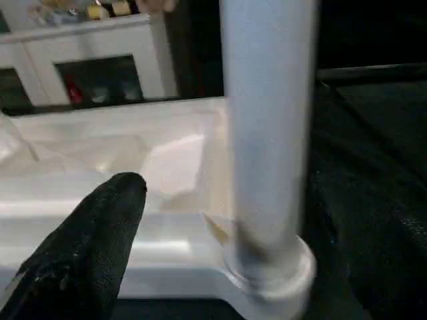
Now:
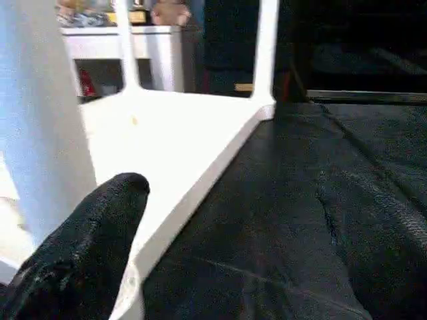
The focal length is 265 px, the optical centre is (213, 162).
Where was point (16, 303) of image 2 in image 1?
on the gripper
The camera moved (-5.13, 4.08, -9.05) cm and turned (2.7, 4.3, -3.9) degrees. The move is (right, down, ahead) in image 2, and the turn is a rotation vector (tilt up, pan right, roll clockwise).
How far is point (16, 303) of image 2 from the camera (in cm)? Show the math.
Match in image 1: it moves with the camera, so can't triangulate
Depth ≈ 5.0 cm
